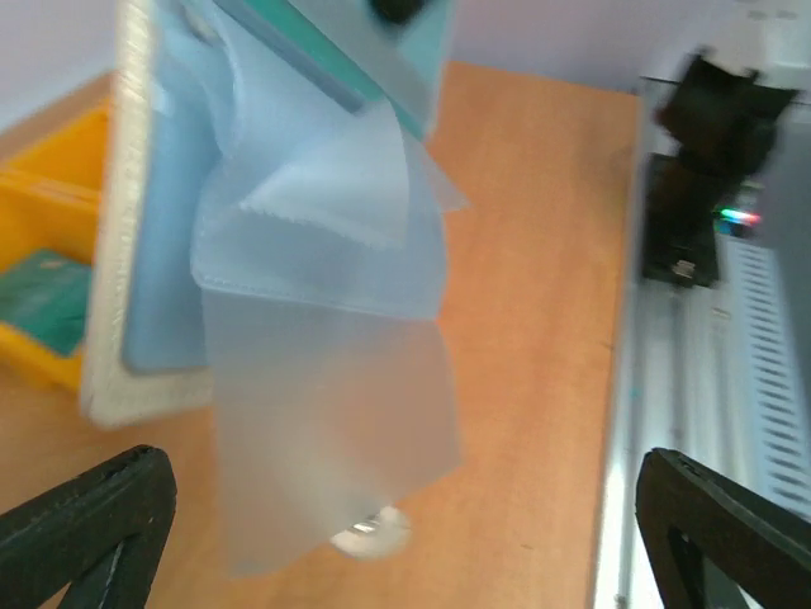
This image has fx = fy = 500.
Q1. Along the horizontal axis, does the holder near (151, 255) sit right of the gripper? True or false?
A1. False.

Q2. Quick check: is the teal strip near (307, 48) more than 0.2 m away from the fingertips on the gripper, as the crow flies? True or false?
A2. False.

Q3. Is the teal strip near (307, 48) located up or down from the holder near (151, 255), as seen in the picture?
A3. Up.

